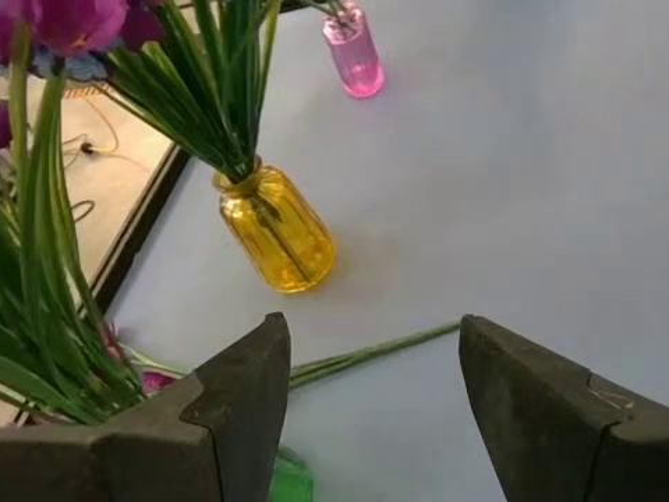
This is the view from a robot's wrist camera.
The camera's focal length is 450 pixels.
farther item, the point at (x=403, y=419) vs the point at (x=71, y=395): the point at (x=403, y=419)
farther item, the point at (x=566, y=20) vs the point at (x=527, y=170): the point at (x=566, y=20)
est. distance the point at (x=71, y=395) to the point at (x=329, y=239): 230 millimetres
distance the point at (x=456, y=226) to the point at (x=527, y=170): 73 millimetres
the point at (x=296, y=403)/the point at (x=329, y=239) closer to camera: the point at (x=296, y=403)
